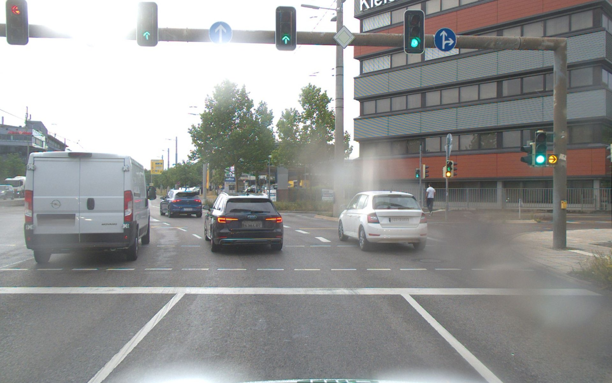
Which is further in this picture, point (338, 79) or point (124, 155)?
point (338, 79)

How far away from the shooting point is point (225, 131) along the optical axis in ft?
146

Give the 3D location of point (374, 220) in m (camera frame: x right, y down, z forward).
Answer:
(1.53, 0.72, 12.35)

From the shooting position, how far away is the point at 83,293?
7652 mm

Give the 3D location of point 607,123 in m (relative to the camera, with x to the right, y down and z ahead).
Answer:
(21.76, -4.55, 37.81)

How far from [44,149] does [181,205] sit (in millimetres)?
17426

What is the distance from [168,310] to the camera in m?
6.60

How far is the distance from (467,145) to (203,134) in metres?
23.1

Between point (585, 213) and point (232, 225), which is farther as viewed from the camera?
point (585, 213)

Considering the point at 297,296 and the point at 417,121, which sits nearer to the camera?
the point at 297,296

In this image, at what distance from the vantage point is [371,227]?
12.4m

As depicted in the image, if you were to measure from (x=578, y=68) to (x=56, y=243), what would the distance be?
127 ft

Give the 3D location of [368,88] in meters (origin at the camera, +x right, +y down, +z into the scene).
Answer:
(5.72, -9.45, 51.29)

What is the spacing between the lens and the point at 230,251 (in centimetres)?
1190

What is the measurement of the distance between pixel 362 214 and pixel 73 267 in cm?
680

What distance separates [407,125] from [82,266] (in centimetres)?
4068

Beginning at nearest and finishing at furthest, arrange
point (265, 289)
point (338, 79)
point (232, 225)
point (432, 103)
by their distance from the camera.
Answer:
point (265, 289), point (232, 225), point (338, 79), point (432, 103)

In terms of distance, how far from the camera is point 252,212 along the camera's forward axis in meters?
11.7

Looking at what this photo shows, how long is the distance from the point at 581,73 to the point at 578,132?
5.89m

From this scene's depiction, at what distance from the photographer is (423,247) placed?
1250 cm

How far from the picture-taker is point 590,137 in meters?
37.6

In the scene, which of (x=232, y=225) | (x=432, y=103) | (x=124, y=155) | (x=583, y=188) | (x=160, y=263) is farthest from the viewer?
(x=432, y=103)

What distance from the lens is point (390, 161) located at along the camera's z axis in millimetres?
49194
